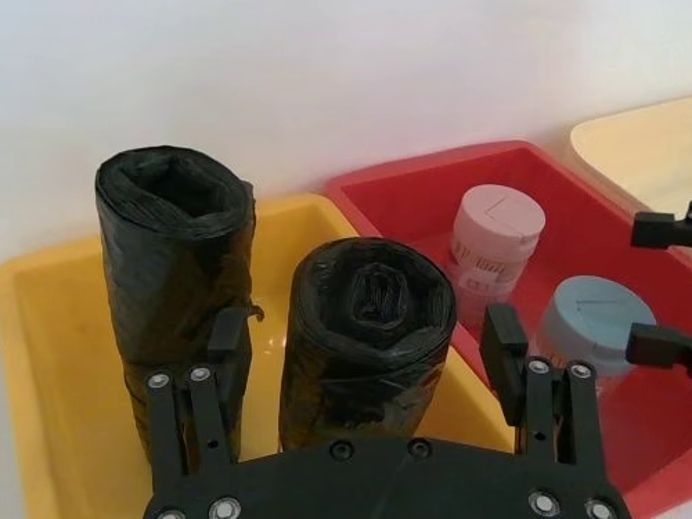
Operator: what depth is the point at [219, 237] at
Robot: 16.3 centimetres
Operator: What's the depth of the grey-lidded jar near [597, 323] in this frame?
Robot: 26.7 centimetres
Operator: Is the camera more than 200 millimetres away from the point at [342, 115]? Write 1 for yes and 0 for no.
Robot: 1
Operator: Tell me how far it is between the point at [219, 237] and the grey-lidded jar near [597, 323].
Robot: 19.7 centimetres
